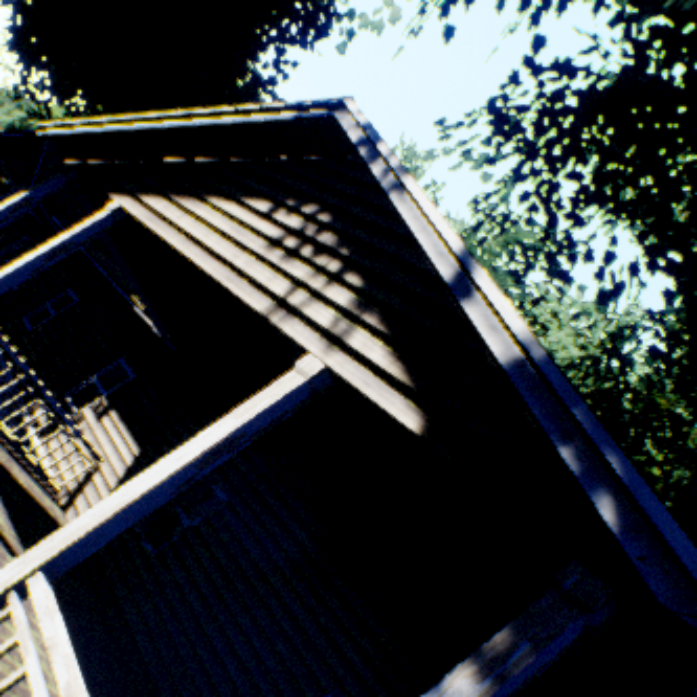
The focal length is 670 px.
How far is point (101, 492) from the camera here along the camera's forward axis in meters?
12.1

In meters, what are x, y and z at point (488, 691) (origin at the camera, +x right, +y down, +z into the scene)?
(0.61, 1.52, 2.87)

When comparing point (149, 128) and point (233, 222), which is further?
point (149, 128)

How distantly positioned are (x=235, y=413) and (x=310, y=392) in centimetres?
58

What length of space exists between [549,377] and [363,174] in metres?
4.31

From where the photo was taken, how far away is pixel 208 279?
21.8ft

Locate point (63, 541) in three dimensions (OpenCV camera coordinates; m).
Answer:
(-1.94, 1.31, 4.30)

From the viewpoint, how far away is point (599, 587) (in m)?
3.08

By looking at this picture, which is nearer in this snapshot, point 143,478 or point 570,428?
point 570,428

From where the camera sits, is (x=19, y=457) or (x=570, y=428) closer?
(x=570, y=428)

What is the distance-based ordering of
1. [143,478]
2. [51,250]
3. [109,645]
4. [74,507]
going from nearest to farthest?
1. [143,478]
2. [51,250]
3. [109,645]
4. [74,507]

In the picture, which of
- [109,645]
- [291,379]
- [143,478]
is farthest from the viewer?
[109,645]

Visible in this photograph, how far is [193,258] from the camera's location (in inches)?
271

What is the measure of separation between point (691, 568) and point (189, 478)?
127 inches

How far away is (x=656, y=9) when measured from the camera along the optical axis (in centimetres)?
832

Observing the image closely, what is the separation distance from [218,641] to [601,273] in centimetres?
739

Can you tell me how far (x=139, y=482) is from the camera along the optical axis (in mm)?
4539

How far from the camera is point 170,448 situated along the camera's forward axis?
41.0 ft

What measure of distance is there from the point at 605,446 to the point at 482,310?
1.31m

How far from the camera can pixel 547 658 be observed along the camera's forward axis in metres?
3.02

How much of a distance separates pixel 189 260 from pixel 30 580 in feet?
12.1

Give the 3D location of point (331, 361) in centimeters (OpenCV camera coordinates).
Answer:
(-14, 11, 495)

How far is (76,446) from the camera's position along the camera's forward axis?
12.3m
